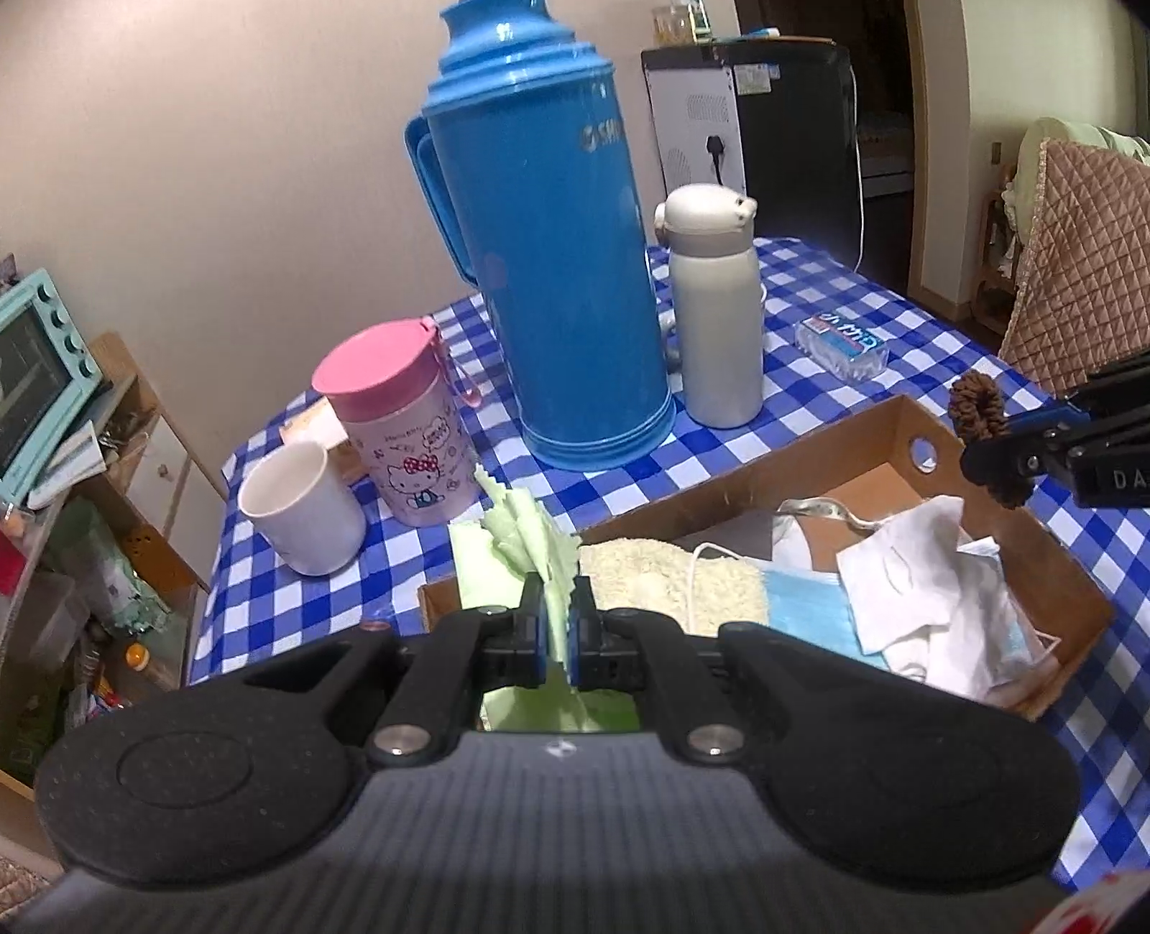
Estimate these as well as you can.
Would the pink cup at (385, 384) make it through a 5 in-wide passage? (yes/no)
yes
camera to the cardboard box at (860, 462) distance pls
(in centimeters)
approximately 33.4 cm
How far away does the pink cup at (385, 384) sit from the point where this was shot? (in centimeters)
approximately 32.8 cm
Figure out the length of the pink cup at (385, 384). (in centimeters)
approximately 15.8 cm
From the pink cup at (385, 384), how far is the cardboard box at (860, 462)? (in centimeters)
approximately 32.6 cm
